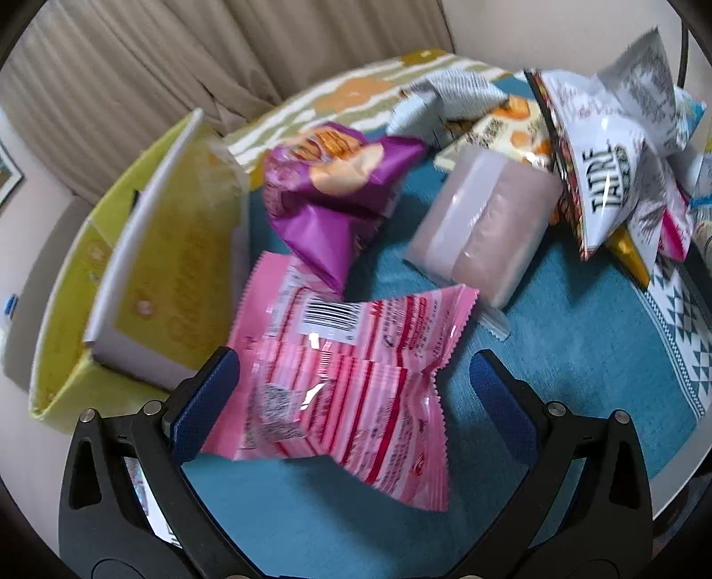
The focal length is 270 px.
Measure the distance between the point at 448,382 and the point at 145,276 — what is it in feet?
0.514

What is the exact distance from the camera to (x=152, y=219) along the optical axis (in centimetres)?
11.6

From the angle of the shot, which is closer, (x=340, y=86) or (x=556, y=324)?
(x=556, y=324)

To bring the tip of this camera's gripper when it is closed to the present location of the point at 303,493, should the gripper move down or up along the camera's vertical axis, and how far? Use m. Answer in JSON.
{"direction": "down", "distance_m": 0.085}

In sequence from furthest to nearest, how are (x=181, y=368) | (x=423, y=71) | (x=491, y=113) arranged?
(x=423, y=71), (x=491, y=113), (x=181, y=368)

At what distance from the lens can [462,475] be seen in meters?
0.094

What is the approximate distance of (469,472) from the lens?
94mm

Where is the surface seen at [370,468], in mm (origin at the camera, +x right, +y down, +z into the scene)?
(7, 86, 102)

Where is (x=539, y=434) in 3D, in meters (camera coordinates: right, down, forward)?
(0.049, 0.042, 0.052)

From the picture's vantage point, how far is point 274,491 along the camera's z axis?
12.0cm

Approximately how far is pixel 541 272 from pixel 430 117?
17.1 centimetres

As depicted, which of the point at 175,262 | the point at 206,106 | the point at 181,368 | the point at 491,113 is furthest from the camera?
the point at 206,106

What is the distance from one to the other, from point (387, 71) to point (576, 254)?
1156 mm

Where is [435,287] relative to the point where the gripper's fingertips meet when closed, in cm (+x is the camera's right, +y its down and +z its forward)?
(4.6, -2.9, 2.5)

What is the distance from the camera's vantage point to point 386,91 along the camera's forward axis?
78.8cm

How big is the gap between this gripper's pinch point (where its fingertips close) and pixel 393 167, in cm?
9.9

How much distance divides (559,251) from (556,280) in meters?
0.020

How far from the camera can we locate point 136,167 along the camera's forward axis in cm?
22.4

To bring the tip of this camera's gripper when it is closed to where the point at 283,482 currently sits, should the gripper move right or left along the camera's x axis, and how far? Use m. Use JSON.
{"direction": "left", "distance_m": 0.042}

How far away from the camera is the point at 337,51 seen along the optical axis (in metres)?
0.987

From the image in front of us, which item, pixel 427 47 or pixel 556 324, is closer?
pixel 556 324

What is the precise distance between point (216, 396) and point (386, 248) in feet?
0.450

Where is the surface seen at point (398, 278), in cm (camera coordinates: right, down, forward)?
(2.6, 0.0, 16.7)

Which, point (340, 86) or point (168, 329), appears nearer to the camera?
point (168, 329)

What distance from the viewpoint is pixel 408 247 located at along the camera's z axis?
0.166 meters

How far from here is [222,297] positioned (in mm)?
164
